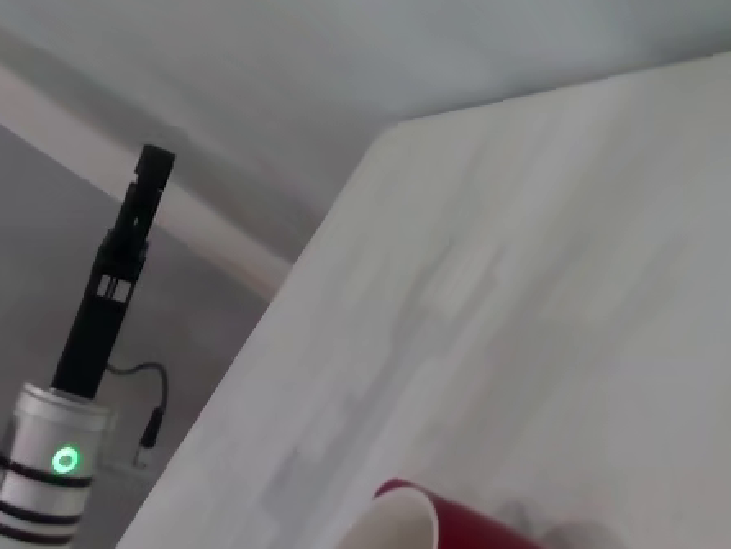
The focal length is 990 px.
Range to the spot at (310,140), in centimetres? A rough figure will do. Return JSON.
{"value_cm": 113}
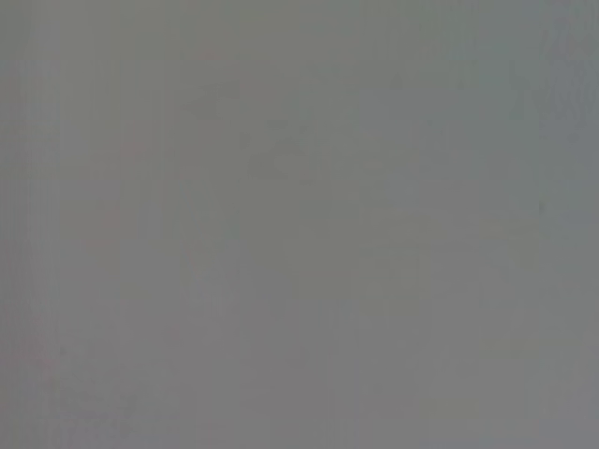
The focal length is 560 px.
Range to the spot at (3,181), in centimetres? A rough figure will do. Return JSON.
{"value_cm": 32}
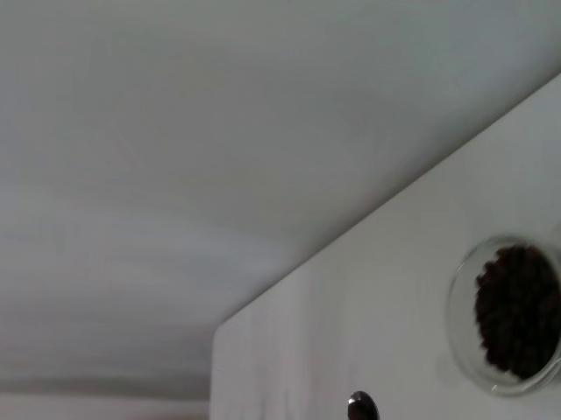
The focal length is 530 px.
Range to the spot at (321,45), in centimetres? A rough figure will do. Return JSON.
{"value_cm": 36}
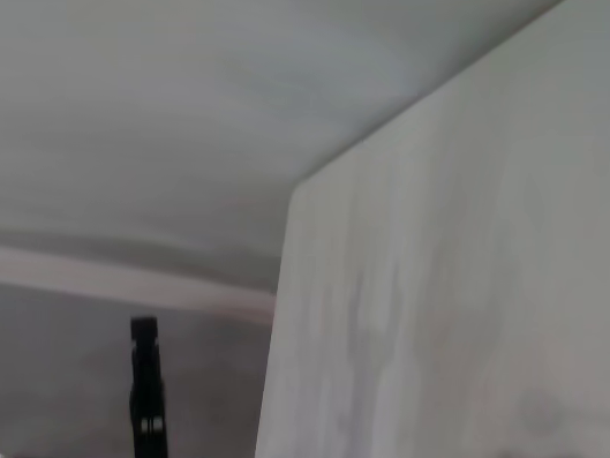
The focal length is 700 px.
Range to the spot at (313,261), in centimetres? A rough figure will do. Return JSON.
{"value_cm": 79}
